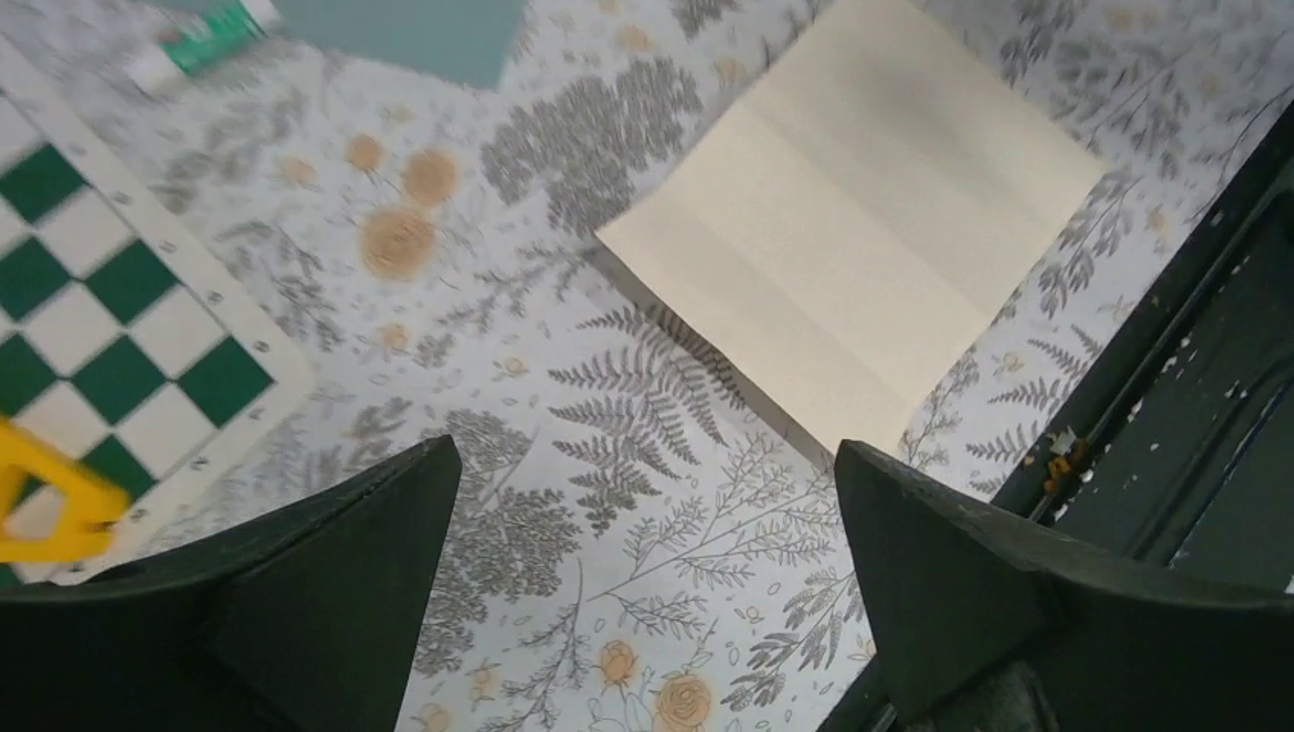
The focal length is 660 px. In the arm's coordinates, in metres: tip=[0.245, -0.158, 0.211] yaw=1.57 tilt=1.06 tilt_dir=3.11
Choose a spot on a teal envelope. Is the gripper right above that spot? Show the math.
Teal envelope: at (438, 37)
Spot straight below the gripper: (626, 479)
Gap right in the picture ≈ -0.109 m
Gap up in the picture ≈ 0.249 m
Picture right, in the arm's axes = (cos(yaw), sin(yaw)) = (cos(1.57), sin(1.57)) = (0.001, 1.000)
Picture up, in the arm's axes = (-sin(yaw), cos(yaw)) = (-1.000, 0.001)
Move = gap right · picture right + gap up · picture up = -0.109 · (0.001, 1.000) + 0.249 · (-1.000, 0.001) = (-0.249, -0.109) m
New position = tip + move = (0.245, -0.158) + (-0.249, -0.109) = (-0.004, -0.267) m
Length of the move = √((-0.249)² + (-0.109)²) = 0.272 m
Lined up (within 0.02 m)? 0.272 ≥ 0.02, so no
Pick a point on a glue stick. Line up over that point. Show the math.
Glue stick: at (200, 41)
Spot straight below the gripper: (626, 479)
Gap right in the picture ≈ -0.233 m
Gap up in the picture ≈ 0.234 m
Picture right, in the arm's axes = (cos(yaw), sin(yaw)) = (cos(1.57), sin(1.57)) = (0.001, 1.000)
Picture up, in the arm's axes = (-sin(yaw), cos(yaw)) = (-1.000, 0.001)
Move = gap right · picture right + gap up · picture up = -0.233 · (0.001, 1.000) + 0.234 · (-1.000, 0.001) = (-0.234, -0.233) m
New position = tip + move = (0.245, -0.158) + (-0.234, -0.233) = (0.011, -0.391) m
Length of the move = √((-0.234)² + (-0.233)²) = 0.330 m
Lined up to begin with (within 0.02 m)? 0.330 ≥ 0.02, so no
